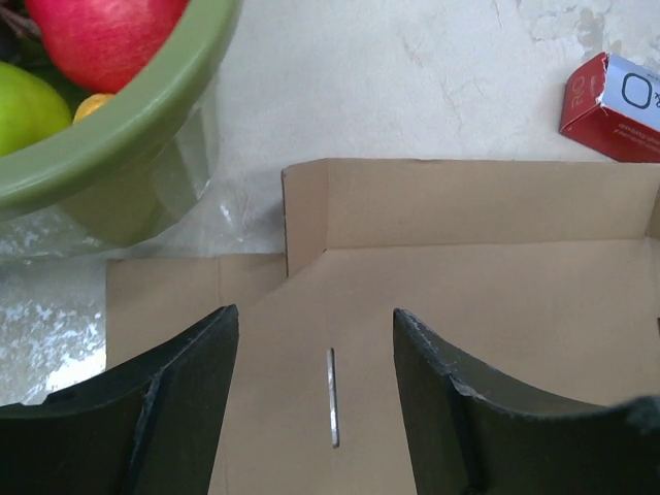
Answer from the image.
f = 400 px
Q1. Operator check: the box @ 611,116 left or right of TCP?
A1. right

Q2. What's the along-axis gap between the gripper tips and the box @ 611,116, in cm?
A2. approximately 17.6 cm

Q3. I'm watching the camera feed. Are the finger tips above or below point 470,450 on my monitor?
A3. above

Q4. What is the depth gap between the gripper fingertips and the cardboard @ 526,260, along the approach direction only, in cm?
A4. approximately 10.7 cm

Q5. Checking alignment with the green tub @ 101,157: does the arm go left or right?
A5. left

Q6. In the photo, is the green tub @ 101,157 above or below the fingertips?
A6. above

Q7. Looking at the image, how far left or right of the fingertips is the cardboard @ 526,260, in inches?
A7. right by 5.8 in

